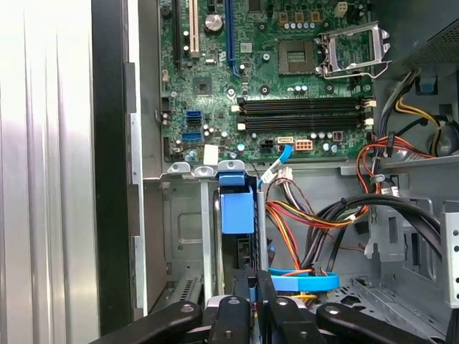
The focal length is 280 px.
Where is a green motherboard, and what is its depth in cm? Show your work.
Position in the image: (241, 78)
Opposite edges: (161, 81), (371, 81)
Span in pixels = 371 - 161 = 210 px
True span ≈ 24.8 cm
Depth = focal length × true span / span in pixels = 280 × 24.8 / 210 = 33.1 cm
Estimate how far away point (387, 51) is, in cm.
31.2
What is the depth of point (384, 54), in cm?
31.2
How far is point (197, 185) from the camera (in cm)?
34.7
